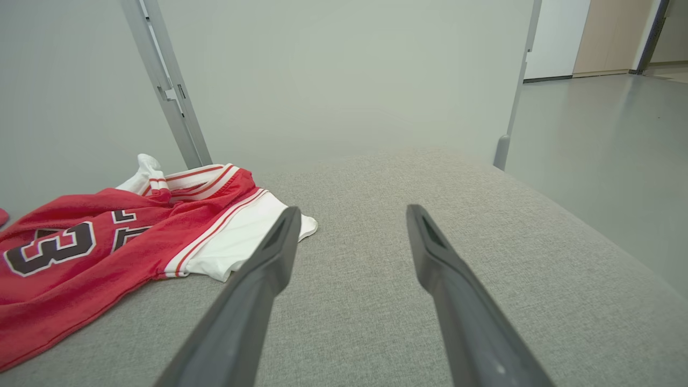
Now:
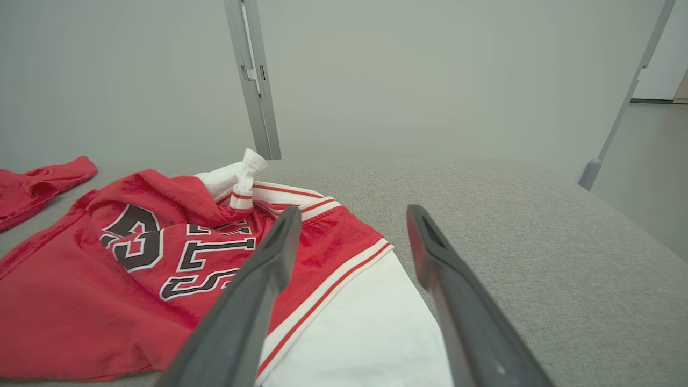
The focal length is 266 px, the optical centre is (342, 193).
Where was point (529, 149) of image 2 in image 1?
[447, 134]
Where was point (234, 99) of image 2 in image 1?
[155, 121]
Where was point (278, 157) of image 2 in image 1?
hidden
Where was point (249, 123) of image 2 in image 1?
[176, 144]
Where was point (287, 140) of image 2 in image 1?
[219, 156]
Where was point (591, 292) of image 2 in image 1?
[480, 245]
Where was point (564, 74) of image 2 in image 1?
[464, 65]
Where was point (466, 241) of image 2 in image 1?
[379, 221]
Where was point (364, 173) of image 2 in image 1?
[290, 176]
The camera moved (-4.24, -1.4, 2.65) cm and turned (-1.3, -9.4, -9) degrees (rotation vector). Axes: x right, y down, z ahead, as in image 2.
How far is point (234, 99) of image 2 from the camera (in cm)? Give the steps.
Same point in image 1: (155, 121)
Lens distortion: small
Without the rotation = (155, 121) rotated by (1.3, 9.4, 9) degrees = (225, 98)
Parallax in x = 225 - 234 = -9 px, too small to triangulate
Estimated depth ≈ 73.4 cm
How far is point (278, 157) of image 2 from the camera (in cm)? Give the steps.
Same point in image 1: hidden, so can't triangulate
Estimated depth ≈ 81.9 cm
